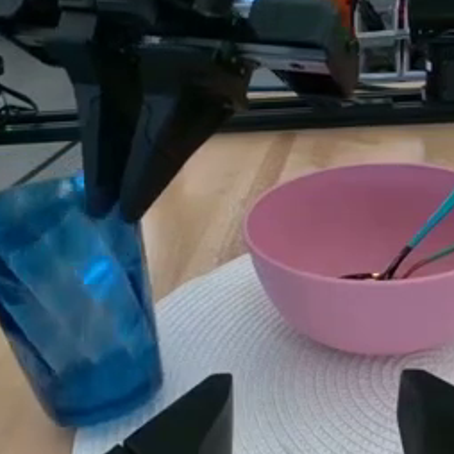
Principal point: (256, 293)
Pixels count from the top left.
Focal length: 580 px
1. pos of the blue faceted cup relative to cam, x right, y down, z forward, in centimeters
(-8.6, 0.3, 26.5)
